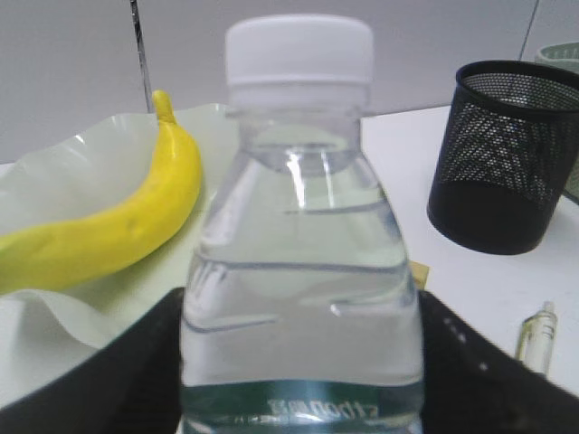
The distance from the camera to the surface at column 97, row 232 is 230 mm.
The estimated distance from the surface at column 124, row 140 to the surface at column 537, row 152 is 265 mm.
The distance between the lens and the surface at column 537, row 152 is 248 mm.
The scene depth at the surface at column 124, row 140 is 319 mm.
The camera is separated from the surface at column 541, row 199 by 269 mm.
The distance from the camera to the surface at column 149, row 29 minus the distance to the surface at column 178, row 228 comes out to 64 mm.
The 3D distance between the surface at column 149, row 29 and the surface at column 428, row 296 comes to 325 mm.
